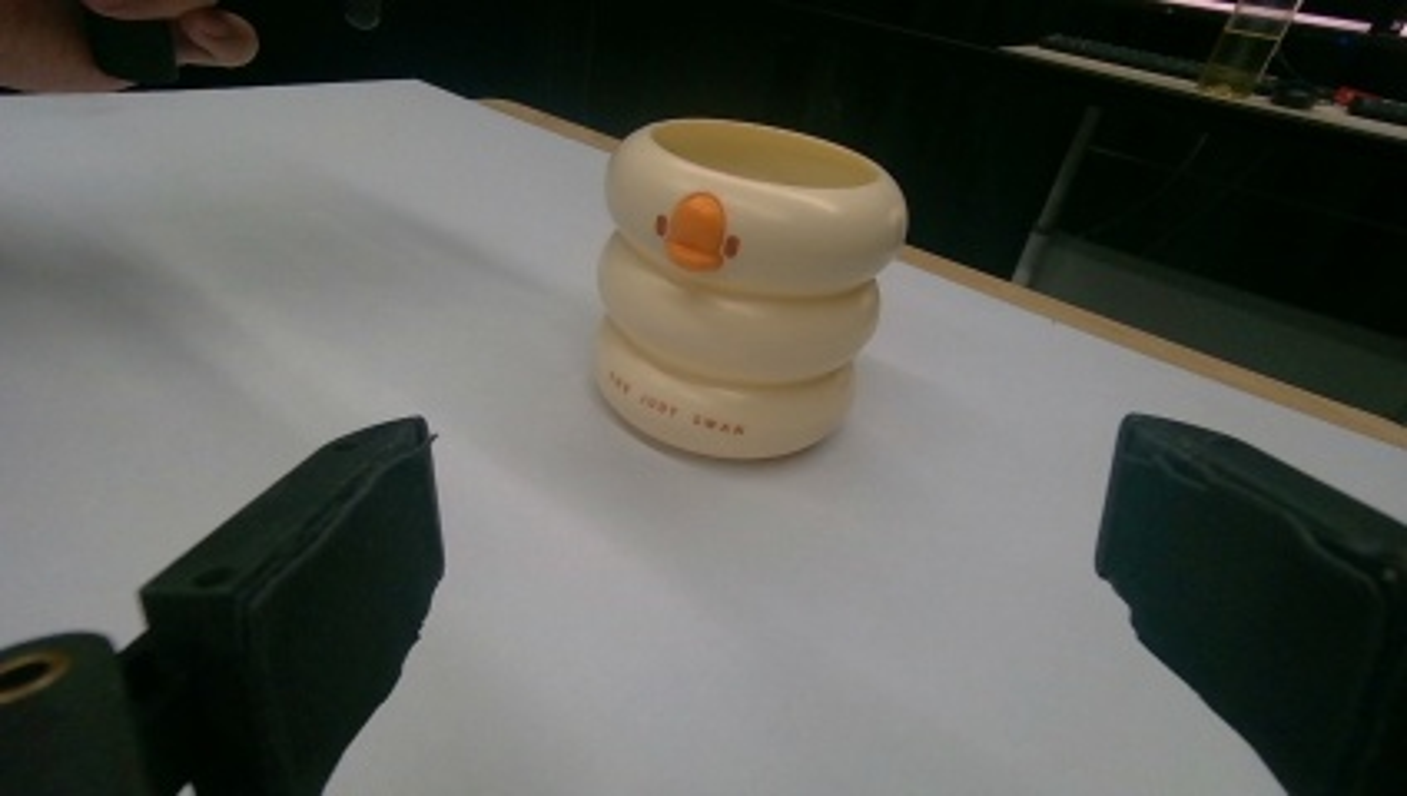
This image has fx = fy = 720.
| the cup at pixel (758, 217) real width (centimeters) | 9.6 |
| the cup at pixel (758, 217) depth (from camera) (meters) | 0.205 |
